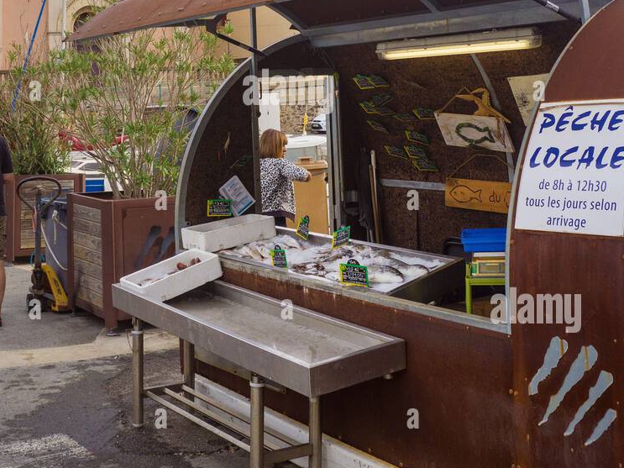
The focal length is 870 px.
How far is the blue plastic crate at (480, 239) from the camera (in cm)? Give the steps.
Opposite edges: (460, 242), (505, 240)
Actual size ≈ 26.5 cm
Size in the image = √((505 − 460)² + (242 − 240)²) = 45 px
Distance = focal length × actual size / size in the image = 870 × 26.5 / 45 = 512.3 cm
